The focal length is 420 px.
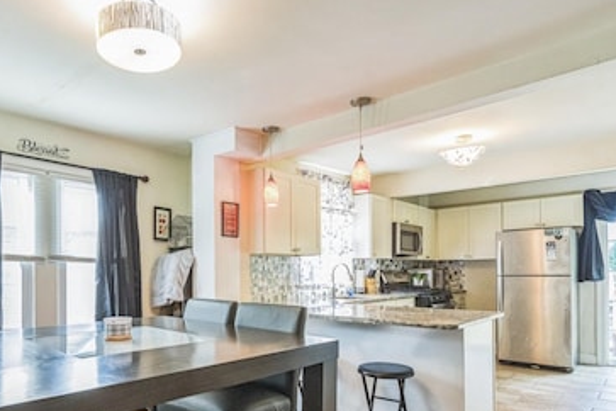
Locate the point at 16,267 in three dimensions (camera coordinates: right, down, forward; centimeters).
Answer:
(-227, 48, 295)

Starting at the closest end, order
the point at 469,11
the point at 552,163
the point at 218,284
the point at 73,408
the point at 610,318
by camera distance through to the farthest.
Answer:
the point at 73,408, the point at 469,11, the point at 218,284, the point at 552,163, the point at 610,318

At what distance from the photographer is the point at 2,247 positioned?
2.84m

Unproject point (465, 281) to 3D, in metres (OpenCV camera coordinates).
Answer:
(2.34, 1.22, 6.88)

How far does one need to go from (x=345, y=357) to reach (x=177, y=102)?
2.24m

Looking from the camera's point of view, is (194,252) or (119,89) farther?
(194,252)

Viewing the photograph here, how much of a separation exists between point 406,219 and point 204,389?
525cm

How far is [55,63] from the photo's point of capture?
7.87ft

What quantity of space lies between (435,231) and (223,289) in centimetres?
420

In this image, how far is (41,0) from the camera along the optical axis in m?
1.85

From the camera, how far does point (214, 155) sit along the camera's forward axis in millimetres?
3789

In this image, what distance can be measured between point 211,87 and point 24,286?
2076 mm

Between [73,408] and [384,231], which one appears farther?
[384,231]

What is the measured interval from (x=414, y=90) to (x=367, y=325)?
164 cm

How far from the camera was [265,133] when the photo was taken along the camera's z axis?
3.90 metres

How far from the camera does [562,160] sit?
4.91 meters

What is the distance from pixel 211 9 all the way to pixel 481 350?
263 cm

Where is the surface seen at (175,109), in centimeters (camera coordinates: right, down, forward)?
(-101, -70, 319)

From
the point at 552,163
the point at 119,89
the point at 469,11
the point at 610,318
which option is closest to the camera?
the point at 469,11

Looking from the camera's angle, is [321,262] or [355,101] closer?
[355,101]

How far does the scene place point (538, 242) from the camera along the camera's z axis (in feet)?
19.1

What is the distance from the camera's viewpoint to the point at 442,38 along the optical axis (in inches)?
98.3

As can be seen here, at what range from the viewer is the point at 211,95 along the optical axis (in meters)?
3.00
